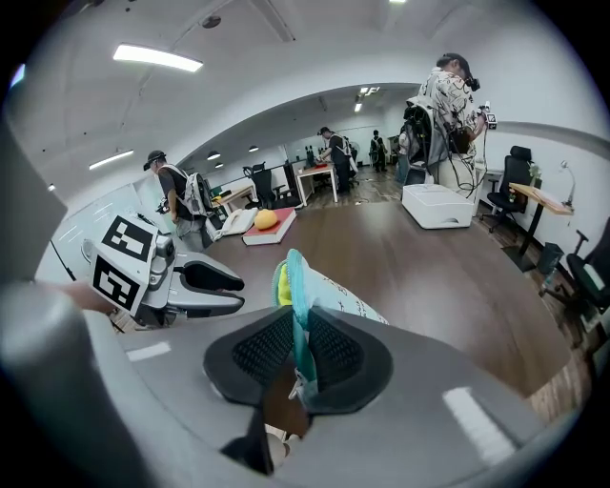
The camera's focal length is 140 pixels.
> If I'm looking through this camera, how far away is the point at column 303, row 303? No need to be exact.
Estimated at 11 cm.
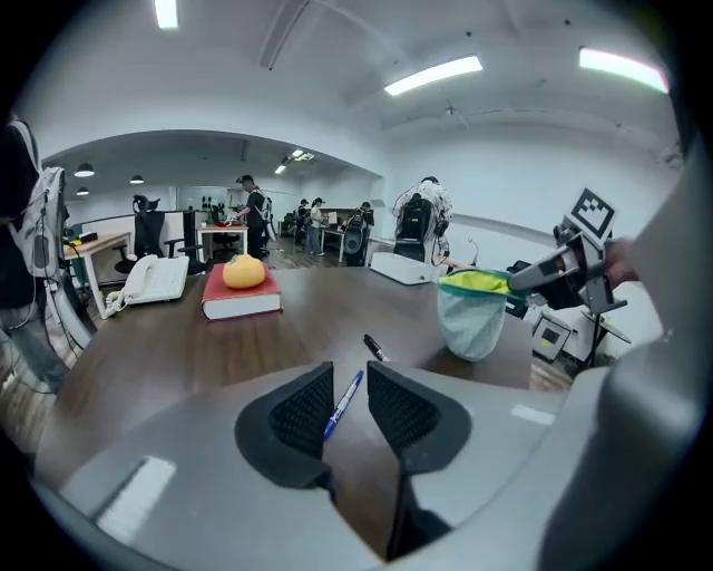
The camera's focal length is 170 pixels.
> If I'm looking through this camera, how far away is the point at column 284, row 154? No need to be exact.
Estimated at 443 cm.
